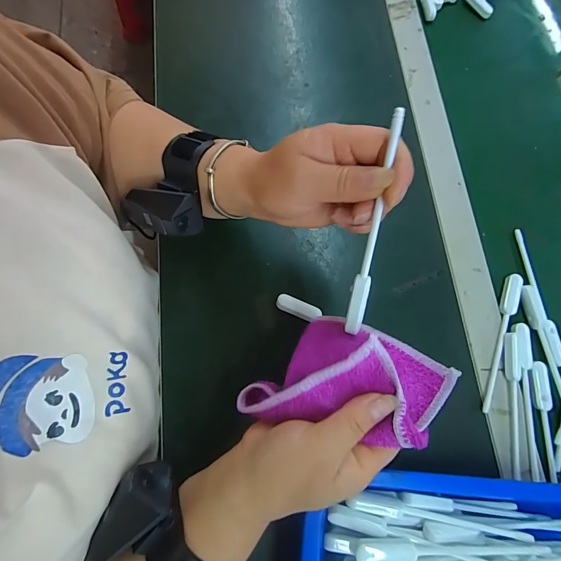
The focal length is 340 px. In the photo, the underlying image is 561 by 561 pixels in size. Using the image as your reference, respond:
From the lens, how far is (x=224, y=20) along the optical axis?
42.3 centimetres

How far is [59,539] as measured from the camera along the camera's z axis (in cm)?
18.1

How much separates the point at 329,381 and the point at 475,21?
525 mm

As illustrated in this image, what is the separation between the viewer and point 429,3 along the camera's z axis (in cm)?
44.2

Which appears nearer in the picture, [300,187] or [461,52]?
[300,187]

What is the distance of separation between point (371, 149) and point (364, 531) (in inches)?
10.68

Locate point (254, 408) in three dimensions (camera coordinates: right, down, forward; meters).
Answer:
(-0.019, 0.091, 0.242)

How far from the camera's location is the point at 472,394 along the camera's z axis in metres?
0.321

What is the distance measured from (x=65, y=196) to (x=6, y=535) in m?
0.182

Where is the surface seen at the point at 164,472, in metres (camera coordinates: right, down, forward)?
(-0.076, 0.125, 0.222)

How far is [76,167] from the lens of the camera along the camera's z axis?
0.233 metres

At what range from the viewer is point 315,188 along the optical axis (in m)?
0.209

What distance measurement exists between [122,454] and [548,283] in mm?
425

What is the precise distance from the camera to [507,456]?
1.003ft

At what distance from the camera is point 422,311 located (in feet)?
1.127

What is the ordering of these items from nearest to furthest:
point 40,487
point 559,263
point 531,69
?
point 40,487 < point 559,263 < point 531,69

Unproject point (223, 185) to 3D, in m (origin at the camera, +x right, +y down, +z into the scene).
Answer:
(-0.043, -0.071, 0.256)

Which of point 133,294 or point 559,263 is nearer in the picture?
point 133,294

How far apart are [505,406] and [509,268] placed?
0.460 feet

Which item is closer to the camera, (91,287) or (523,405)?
(91,287)

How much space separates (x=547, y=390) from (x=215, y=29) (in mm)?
541

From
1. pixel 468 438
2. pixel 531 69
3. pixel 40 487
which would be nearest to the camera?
pixel 40 487

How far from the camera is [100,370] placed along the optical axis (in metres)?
0.230
